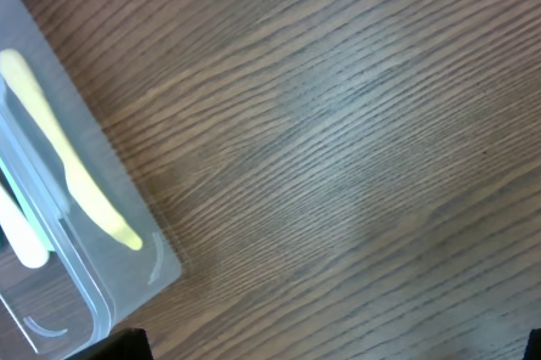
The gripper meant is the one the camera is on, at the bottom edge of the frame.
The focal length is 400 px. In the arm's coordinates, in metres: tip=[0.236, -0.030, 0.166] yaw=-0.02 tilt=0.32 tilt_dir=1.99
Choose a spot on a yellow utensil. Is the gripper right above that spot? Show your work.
Yellow utensil: at (86, 193)
Where the gripper would land: (368, 222)
Offset right in the image: about -0.204 m
Offset up in the image: about 0.016 m
Image right, in the arm's axes = (cos(yaw), sin(yaw)) = (cos(-0.02), sin(-0.02)) = (1.000, -0.020)
Image up, in the arm's axes = (-sin(yaw), cos(yaw)) = (0.020, 1.000)
Move = offset right * image right + offset up * image up = -0.204 * (1.000, -0.020) + 0.016 * (0.020, 1.000) = (-0.204, 0.020) m
Goal = tip + move = (0.236, -0.030) + (-0.204, 0.020) = (0.032, -0.010) m
Length of the move = sqrt((-0.204)^2 + 0.020^2) = 0.205 m
Lined up (within 0.02 m)? 0.205 >= 0.02, so no
